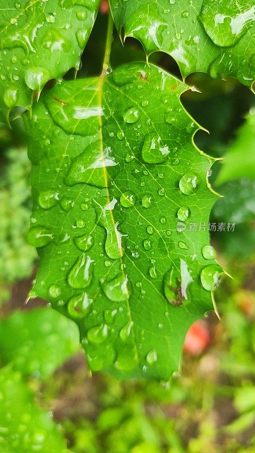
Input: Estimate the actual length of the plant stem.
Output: ~1.5 cm.
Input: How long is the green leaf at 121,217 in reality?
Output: ~6.5 cm.
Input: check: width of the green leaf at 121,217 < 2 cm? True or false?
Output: False.
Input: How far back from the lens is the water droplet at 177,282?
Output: ~10.6 cm.
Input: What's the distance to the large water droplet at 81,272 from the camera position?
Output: ~10.9 cm.
